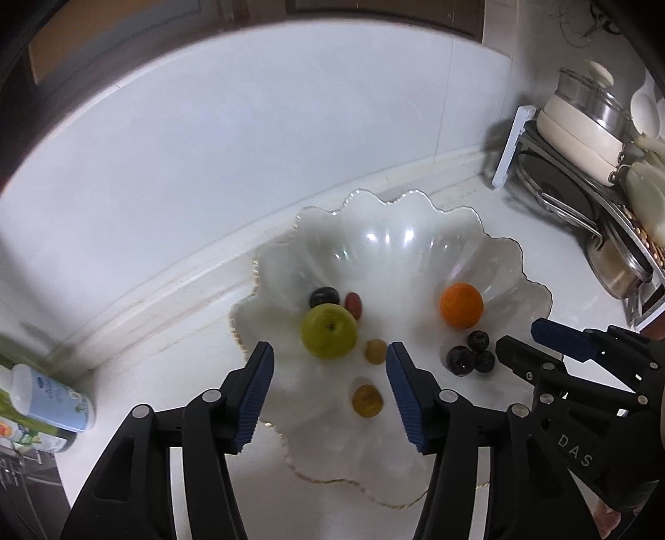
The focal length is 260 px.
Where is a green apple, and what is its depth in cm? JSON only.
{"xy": [328, 330], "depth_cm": 19.5}
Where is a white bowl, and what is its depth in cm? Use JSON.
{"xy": [400, 252], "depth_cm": 27.0}
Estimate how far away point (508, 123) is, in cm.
34.3
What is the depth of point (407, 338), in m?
0.23
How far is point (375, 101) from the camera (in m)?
0.21
